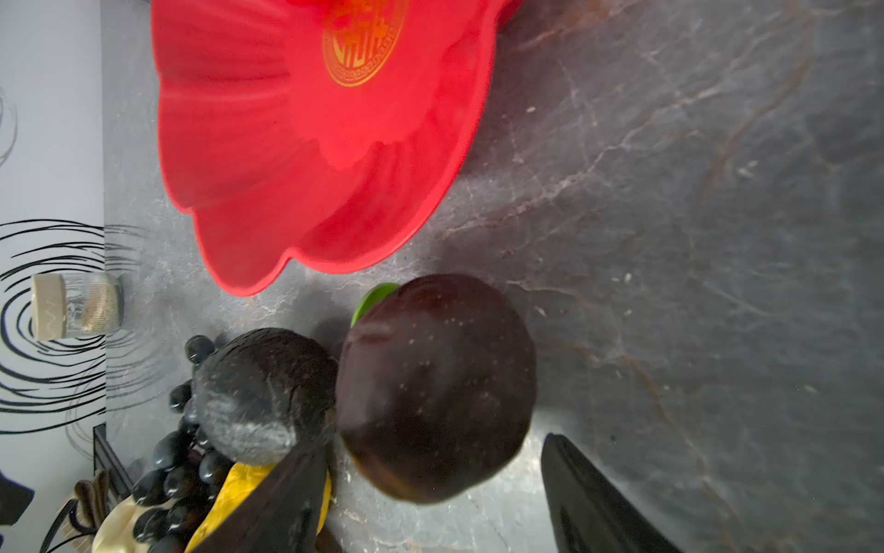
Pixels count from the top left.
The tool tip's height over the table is 3.4 centimeters.
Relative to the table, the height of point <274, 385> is 4.1 centimeters.
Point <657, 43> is 0.0 centimeters above the table.
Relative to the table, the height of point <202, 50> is 3.4 centimeters.
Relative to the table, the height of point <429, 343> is 5.0 centimeters.
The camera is 11.1 centimeters above the table.
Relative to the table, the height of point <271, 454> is 4.3 centimeters.
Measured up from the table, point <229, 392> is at 5.2 centimeters.
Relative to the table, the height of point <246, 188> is 2.8 centimeters.
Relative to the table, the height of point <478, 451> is 4.4 centimeters.
